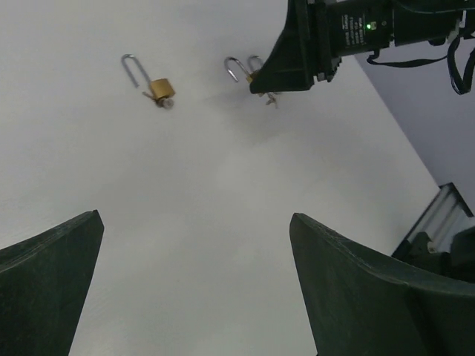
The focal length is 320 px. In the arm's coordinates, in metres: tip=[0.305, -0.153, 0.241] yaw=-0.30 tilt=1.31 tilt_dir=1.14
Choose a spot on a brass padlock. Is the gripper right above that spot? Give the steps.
Brass padlock: at (162, 90)
Spot straight below the gripper: (106, 270)
Error right in the picture ≈ 0.043 m
Error up in the picture ≈ 0.241 m
Picture right, in the arm's axes = (cos(yaw), sin(yaw)) = (cos(-0.30), sin(-0.30)) = (0.955, -0.296)
Picture up, in the arm's axes = (-sin(yaw), cos(yaw)) = (0.296, 0.955)
Move = error right * picture right + error up * picture up = 0.043 * (0.955, -0.296) + 0.241 * (0.296, 0.955) = (0.112, 0.217) m
New position = tip + move = (0.305, -0.153) + (0.112, 0.217) = (0.417, 0.064) m
Length of the move = sqrt(0.112^2 + 0.217^2) = 0.244 m
Lined up (within 0.02 m)? 0.244 >= 0.02, so no
